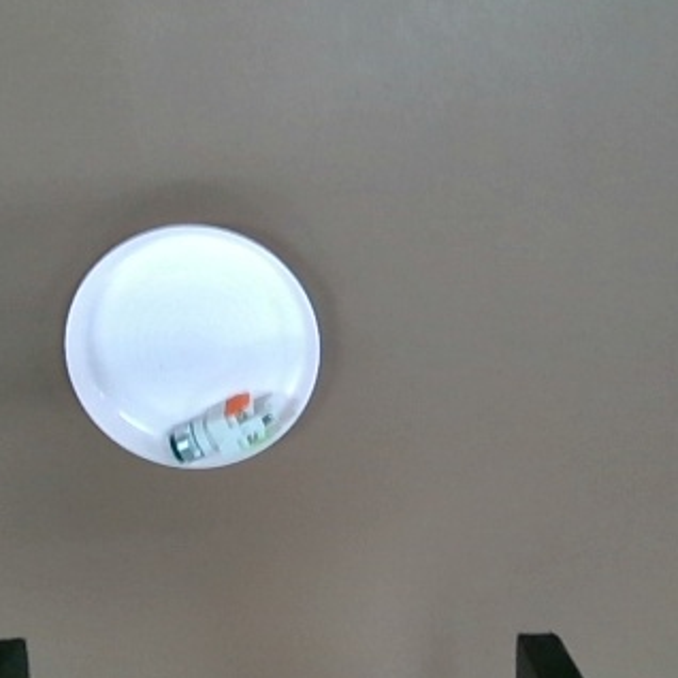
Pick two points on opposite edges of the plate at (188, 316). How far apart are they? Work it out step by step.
True span ~ 18.3 cm
Opposite edges: (67, 347), (318, 347)
Apparent span = 318 - 67 = 251 px
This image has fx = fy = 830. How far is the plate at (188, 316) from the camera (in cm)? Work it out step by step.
Depth = focal length * true span / apparent span = 830 * 18.3 / 251 = 60.5 cm
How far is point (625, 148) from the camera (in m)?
0.59
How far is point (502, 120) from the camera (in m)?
0.58
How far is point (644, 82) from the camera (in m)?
0.58
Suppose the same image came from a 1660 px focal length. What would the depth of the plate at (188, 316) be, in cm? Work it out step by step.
Depth = focal length * true span / apparent span = 1660 * 18.3 / 251 = 121.0 cm
